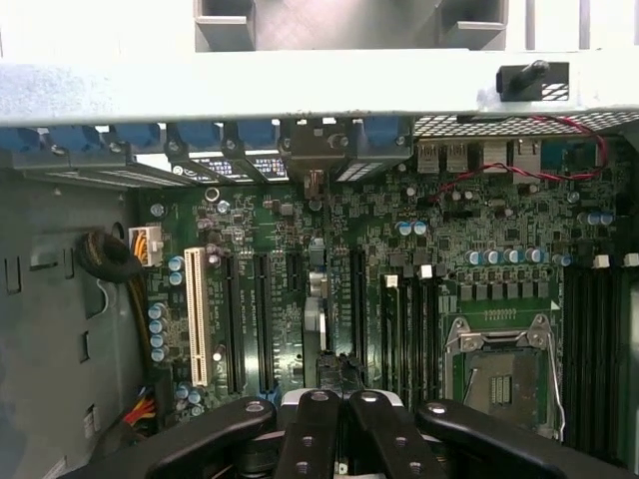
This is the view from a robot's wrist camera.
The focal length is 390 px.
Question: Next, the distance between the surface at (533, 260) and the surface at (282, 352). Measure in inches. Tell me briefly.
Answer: Roughly 6.8 inches in a straight line.

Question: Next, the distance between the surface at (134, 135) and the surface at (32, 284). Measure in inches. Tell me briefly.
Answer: Roughly 3.3 inches in a straight line.

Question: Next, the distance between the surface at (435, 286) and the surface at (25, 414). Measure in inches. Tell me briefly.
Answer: Roughly 8.6 inches in a straight line.

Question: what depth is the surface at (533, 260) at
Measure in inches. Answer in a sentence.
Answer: It's roughly 9.9 inches from the lens.

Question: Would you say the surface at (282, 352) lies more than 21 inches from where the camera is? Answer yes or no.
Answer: No.

